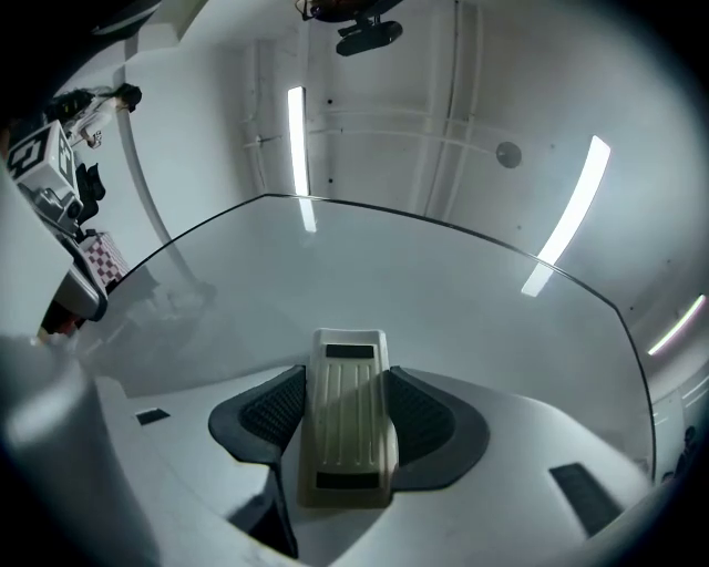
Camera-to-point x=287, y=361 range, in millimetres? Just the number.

116

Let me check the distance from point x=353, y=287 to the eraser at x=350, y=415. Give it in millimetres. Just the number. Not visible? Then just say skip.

143

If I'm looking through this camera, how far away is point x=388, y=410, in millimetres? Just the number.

84

